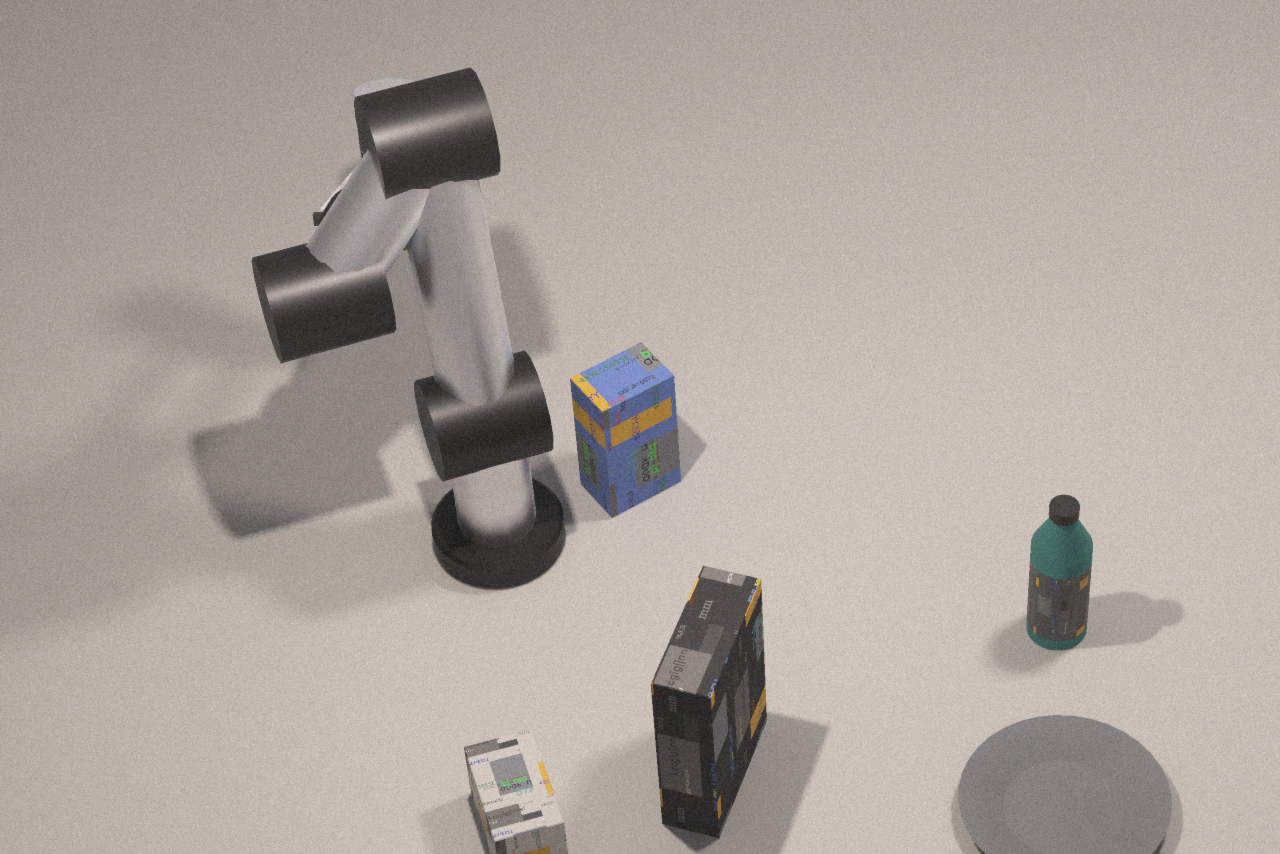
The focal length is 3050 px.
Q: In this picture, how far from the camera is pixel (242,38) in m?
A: 3.86 metres.
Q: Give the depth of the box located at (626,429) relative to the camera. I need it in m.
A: 3.18 metres.
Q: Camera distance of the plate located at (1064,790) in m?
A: 2.98 metres.
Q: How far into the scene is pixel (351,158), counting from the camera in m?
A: 3.69 metres.
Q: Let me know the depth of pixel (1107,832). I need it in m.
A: 2.94 metres.
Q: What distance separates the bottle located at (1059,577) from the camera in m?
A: 3.02 metres.
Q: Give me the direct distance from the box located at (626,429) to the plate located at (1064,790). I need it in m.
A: 0.59 metres.
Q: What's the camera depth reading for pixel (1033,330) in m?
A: 3.42 metres.
